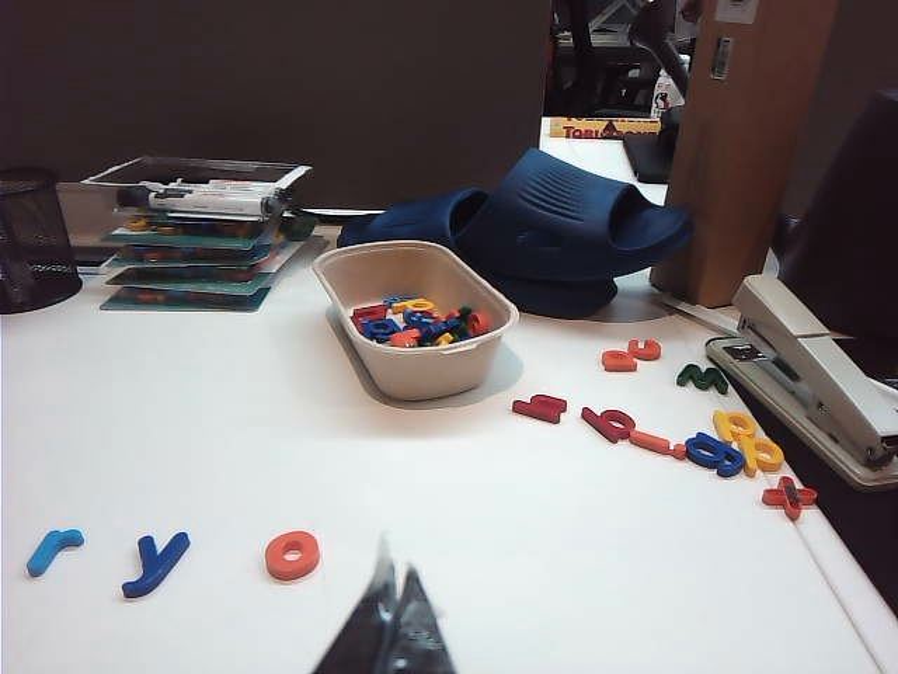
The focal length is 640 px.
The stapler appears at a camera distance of 409 millimetres.
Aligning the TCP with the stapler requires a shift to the right.
